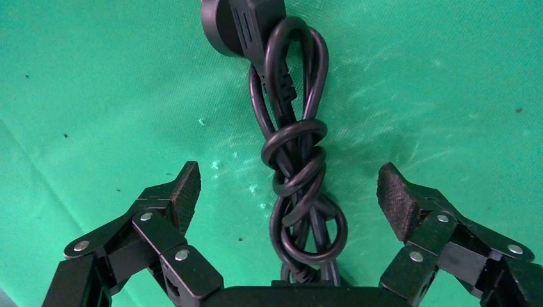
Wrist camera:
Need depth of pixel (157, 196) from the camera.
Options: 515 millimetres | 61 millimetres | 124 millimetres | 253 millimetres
124 millimetres

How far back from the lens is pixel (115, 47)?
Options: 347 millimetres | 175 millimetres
175 millimetres

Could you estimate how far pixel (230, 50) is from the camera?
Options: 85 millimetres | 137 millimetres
137 millimetres

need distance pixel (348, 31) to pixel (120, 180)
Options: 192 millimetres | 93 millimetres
192 millimetres

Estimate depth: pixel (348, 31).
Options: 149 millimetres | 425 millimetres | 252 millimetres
149 millimetres

